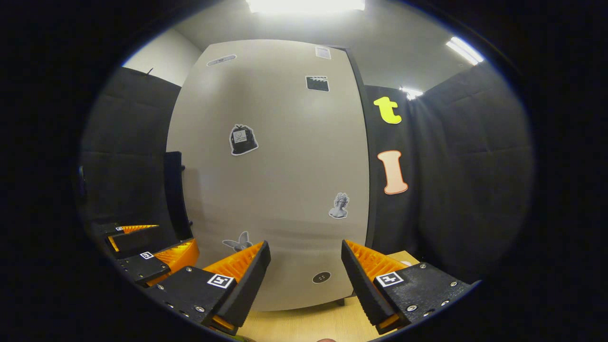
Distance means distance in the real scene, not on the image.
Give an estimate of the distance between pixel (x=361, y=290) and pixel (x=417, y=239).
Best guess: 104.0 centimetres.
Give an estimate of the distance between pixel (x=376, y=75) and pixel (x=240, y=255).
Best guess: 134.4 centimetres.
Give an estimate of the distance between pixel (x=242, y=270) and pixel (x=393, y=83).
Best guess: 134.3 centimetres.
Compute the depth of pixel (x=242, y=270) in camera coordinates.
8.9 centimetres.
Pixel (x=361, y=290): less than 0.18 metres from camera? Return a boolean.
true
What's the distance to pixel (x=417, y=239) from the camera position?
It's about 74.6 centimetres away.
